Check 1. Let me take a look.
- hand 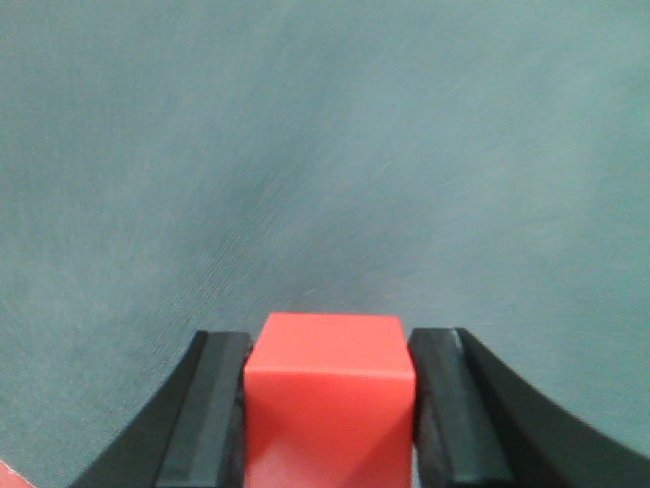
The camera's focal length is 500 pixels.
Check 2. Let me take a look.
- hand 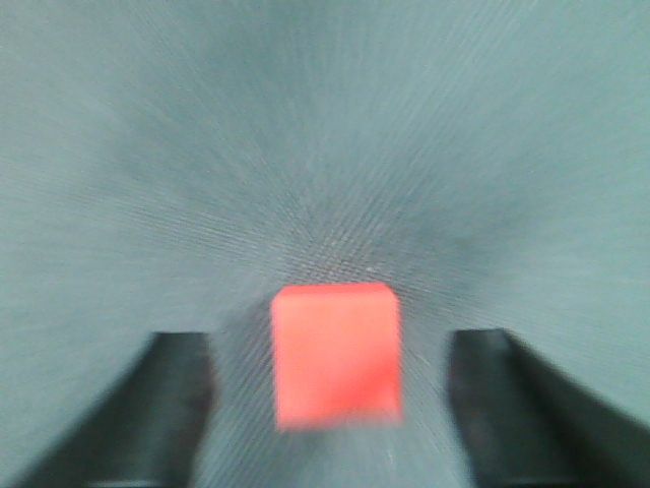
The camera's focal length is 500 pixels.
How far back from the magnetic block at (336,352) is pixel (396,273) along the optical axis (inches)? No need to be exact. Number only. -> 1
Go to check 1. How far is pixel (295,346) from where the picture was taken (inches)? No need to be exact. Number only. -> 4
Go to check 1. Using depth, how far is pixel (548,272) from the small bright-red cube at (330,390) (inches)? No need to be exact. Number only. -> 11
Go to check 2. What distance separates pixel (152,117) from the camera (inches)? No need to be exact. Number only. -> 7
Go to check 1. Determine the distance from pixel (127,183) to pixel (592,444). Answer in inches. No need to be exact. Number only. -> 13
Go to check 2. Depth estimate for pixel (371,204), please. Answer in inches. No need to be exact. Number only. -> 6
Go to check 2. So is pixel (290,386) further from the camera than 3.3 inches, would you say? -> yes
